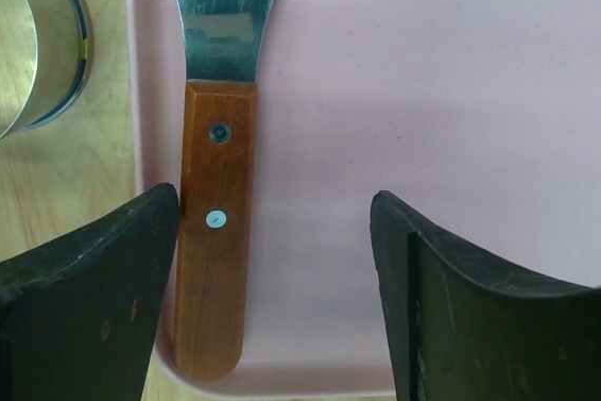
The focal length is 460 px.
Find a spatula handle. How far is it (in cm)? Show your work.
Location: (221, 101)
Edge pixels: (180, 229), (248, 233)
Apparent span = sqrt((248 - 180)**2 + (233 - 229)**2) = 68 px
Real span ~ 2.2 cm
Distance = focal length * real span / apparent span = 460 * 2.2 / 68 = 14.9 cm
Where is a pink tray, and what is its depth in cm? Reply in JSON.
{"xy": [502, 77], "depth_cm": 16.2}
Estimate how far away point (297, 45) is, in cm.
15.2
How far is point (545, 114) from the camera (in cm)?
16.7
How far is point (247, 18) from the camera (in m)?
0.143
